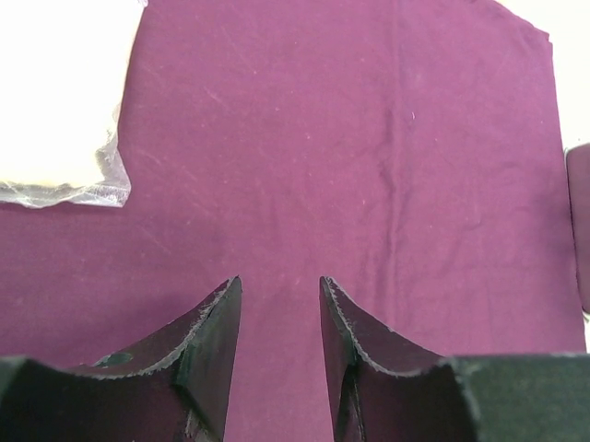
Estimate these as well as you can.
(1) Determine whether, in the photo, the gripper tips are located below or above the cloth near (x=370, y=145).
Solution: below
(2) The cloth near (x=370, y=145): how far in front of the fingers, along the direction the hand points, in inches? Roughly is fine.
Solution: about 6in
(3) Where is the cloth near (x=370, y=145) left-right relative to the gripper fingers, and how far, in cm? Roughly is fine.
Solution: right 6cm
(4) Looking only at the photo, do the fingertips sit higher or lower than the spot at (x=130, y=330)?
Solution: higher
